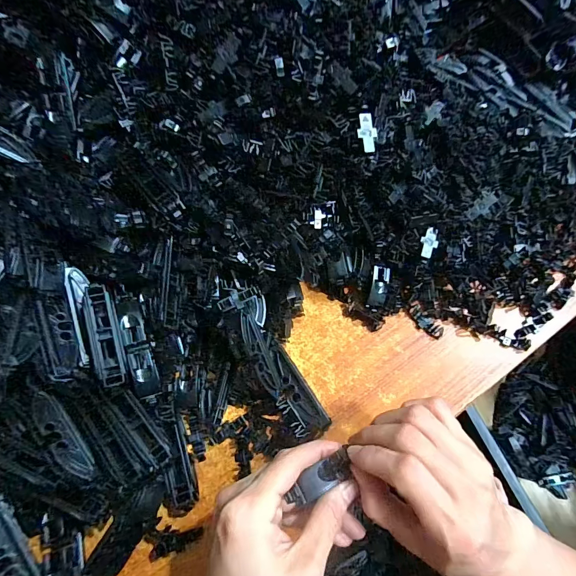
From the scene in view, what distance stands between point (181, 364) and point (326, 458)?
0.459 feet

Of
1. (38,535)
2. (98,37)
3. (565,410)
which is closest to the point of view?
(38,535)

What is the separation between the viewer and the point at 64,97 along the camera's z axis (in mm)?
329

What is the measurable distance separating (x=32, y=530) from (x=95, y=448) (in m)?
0.070

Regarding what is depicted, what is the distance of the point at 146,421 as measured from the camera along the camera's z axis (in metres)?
0.260

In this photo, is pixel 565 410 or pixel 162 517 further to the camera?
pixel 565 410

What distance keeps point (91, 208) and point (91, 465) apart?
0.182 metres

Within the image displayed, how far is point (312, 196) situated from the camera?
259 mm

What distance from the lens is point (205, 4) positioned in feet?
0.876

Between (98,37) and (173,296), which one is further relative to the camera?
(98,37)

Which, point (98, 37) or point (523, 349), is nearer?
point (523, 349)

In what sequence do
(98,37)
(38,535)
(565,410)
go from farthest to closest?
(565,410), (98,37), (38,535)

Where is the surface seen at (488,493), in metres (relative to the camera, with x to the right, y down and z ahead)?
(0.103, 0.106, 0.168)

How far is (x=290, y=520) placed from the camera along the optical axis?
21.3cm

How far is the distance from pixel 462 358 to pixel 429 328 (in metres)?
0.036

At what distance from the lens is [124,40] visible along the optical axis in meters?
0.316

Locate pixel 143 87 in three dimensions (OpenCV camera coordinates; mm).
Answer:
(-114, -159, 302)

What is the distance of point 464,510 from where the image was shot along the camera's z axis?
161mm

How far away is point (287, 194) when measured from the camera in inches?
10.38

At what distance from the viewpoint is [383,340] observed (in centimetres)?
29.6

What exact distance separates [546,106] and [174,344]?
0.428 m

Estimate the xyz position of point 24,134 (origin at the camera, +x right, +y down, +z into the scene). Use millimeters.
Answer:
(-226, -132, 334)

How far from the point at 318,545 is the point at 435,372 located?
0.161 meters
